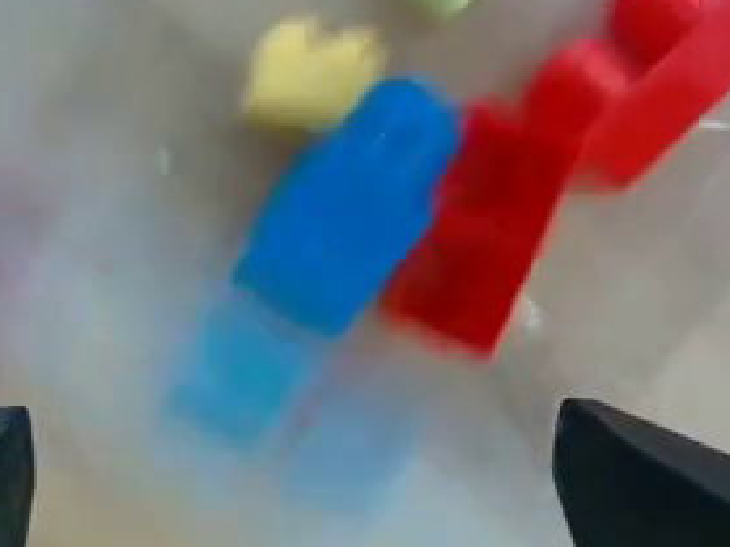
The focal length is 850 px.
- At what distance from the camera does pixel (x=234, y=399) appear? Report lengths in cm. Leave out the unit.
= 26.6
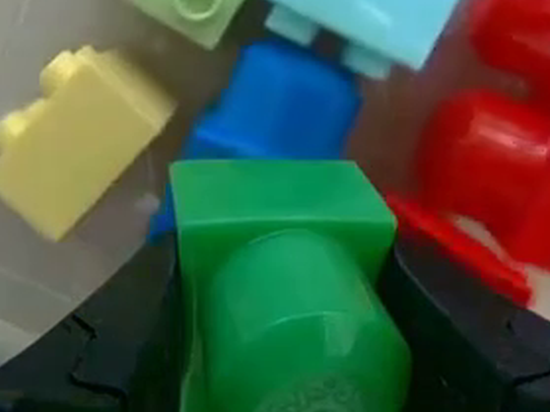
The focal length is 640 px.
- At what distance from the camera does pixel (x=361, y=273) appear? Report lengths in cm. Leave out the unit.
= 9.6
